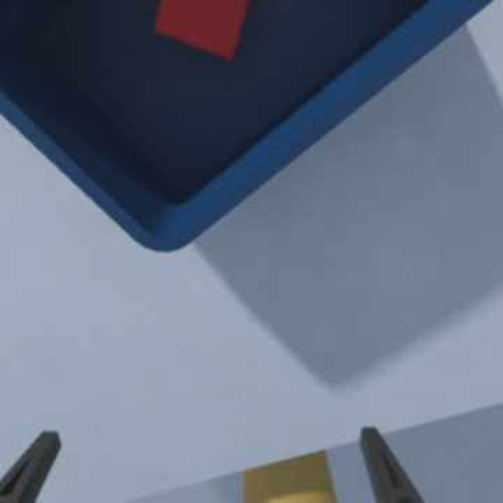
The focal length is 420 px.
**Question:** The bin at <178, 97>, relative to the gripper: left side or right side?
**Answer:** Left!

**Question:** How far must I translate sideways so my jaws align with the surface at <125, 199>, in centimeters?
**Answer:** Looks like 3.2 centimeters to the left.

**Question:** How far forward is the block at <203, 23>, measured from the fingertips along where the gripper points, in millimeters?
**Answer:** Still 79 millimeters.

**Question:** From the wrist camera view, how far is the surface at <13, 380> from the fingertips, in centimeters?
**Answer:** I'd put it at 18.3 centimeters.

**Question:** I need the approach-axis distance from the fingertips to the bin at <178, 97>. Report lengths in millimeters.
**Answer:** 107 millimeters from the fingertips.

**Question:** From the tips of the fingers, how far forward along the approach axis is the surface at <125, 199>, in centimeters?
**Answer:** 5.5 centimeters or so.

